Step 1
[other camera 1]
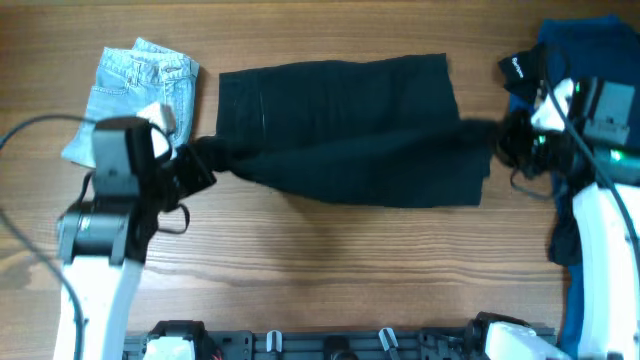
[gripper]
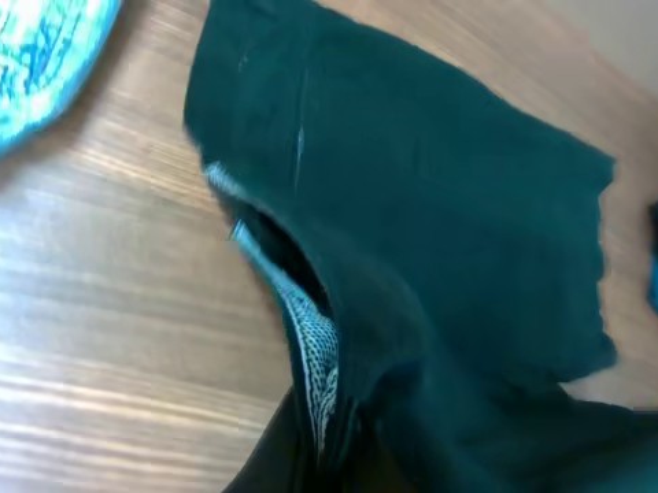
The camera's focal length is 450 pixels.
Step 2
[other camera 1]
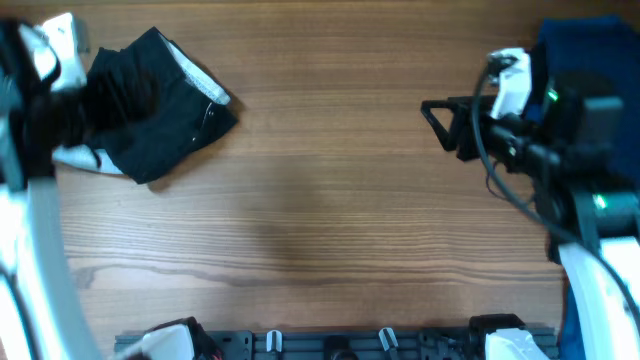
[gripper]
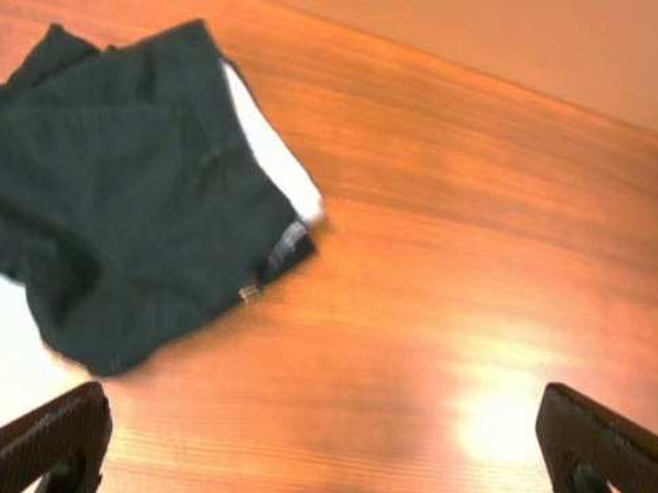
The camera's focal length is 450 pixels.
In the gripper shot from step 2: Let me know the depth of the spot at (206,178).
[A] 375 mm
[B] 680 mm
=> A
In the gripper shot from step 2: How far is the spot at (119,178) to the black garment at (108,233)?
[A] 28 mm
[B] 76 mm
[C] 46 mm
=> C
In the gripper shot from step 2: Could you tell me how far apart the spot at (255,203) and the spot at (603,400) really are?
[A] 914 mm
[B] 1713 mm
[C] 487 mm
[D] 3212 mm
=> C
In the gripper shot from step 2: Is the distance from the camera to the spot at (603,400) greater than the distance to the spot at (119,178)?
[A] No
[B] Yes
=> B
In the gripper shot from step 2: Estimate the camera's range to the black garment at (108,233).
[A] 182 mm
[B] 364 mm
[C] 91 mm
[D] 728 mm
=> B
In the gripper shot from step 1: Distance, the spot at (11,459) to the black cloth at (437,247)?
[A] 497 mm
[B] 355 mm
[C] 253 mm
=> B
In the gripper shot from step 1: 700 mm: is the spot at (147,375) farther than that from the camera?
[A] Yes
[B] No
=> B
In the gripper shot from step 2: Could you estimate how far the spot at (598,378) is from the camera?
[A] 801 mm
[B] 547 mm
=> B
